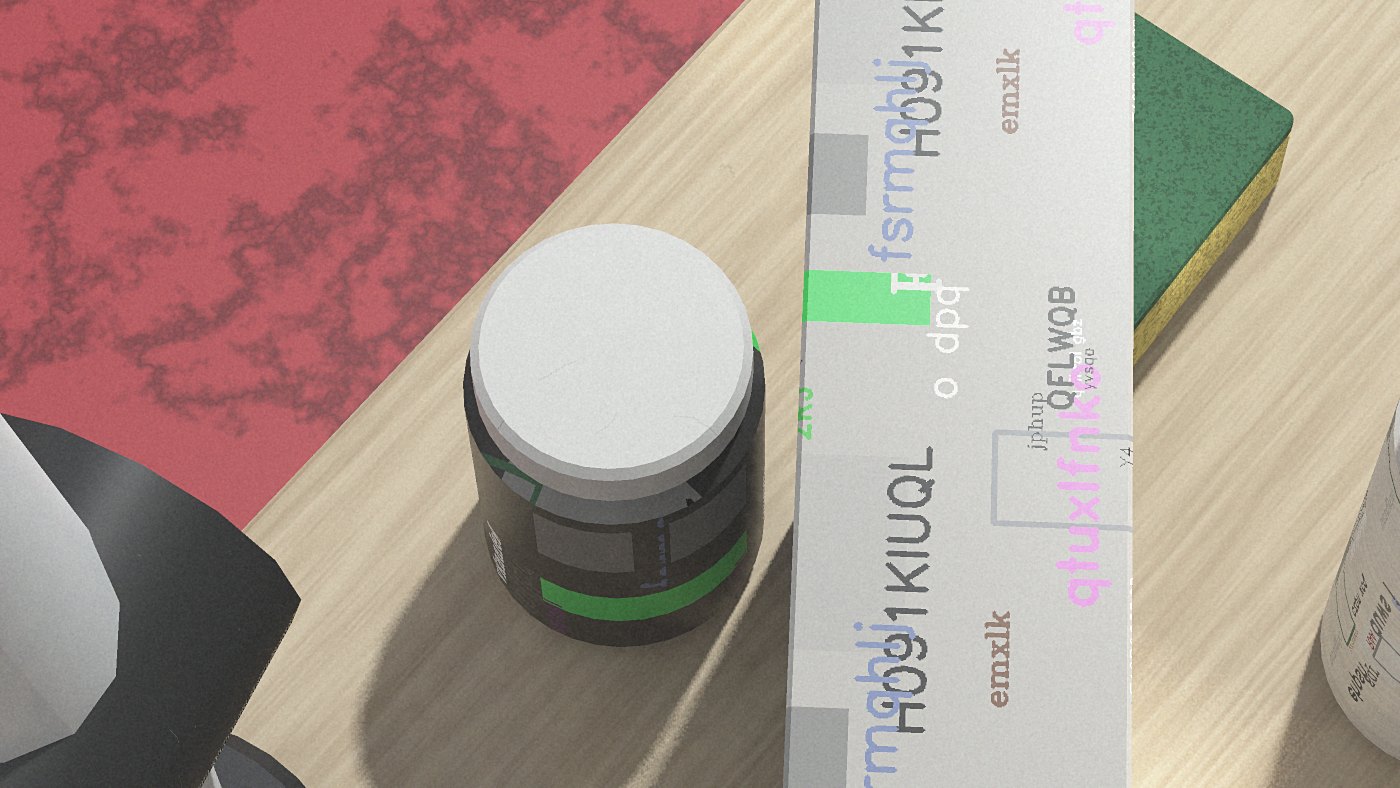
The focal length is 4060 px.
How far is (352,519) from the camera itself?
96.9 cm

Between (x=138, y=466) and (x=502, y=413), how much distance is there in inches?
5.55

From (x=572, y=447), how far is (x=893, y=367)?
0.777 feet

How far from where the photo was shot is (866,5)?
66.2 centimetres

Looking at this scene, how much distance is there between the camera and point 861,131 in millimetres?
652

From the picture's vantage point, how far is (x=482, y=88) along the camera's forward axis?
1700 mm

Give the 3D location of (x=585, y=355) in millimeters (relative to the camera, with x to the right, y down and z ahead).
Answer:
(-25, -8, 874)

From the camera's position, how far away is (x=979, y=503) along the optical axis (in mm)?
626

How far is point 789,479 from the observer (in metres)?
0.97

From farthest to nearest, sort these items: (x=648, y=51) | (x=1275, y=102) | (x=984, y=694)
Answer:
(x=648, y=51), (x=1275, y=102), (x=984, y=694)

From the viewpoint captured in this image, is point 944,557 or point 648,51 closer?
point 944,557

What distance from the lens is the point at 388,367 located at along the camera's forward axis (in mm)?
1648

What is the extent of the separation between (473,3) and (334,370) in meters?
0.18

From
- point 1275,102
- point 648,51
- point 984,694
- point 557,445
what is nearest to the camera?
point 984,694

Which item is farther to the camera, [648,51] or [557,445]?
[648,51]

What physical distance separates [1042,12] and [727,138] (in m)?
0.35

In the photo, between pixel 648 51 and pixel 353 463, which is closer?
pixel 353 463

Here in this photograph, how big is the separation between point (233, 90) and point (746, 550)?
0.81 metres

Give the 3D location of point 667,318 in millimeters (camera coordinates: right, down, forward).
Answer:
(-7, -16, 877)

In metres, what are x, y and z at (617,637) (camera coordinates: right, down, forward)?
(-0.019, 0.057, 0.942)

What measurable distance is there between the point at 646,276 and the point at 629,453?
0.04 m

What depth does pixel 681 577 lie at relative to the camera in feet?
3.01

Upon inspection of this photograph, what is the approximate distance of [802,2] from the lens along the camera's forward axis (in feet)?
3.36
